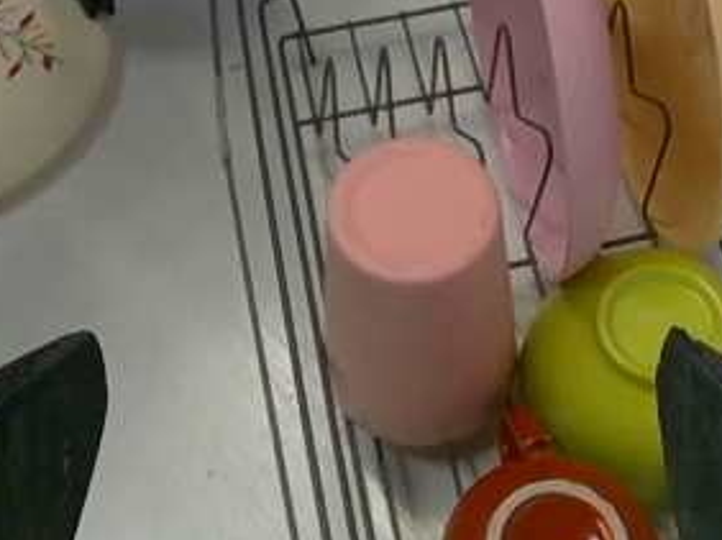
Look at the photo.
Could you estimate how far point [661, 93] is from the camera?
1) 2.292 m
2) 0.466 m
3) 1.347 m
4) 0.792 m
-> 2
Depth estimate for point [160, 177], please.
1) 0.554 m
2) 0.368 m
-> 1
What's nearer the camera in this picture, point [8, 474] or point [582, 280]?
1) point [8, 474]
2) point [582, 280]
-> 1
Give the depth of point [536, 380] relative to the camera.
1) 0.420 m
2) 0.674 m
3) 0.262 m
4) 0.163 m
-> 1
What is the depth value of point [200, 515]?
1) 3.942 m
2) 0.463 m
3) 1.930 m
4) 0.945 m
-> 2
